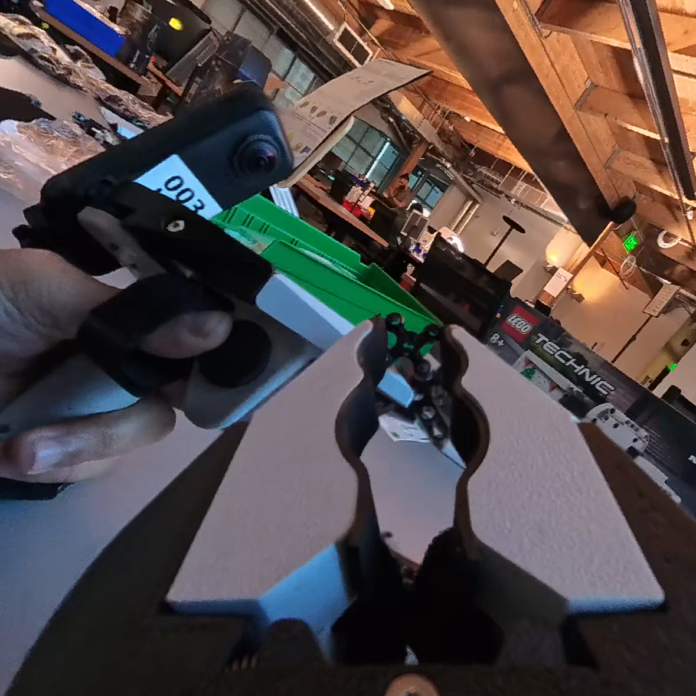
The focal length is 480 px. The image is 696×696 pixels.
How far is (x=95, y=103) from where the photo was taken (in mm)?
1259

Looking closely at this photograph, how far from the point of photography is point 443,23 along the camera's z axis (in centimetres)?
427.7

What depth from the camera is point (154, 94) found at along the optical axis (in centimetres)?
247.6

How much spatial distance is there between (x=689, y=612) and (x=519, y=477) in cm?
3.0

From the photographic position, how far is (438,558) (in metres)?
0.278

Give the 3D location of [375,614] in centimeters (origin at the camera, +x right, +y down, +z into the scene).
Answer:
(1.7, 14.0, 23.9)

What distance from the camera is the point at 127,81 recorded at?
259.9 cm

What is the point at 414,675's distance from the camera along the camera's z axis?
4.9 centimetres

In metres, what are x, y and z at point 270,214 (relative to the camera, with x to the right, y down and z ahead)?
(-0.089, -0.169, 0.656)

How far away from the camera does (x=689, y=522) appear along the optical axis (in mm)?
64

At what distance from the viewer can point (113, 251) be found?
22.0cm

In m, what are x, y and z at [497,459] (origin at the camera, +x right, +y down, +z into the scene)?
(0.028, 0.021, 0.081)

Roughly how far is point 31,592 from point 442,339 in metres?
0.169

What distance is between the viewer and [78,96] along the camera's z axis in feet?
3.955
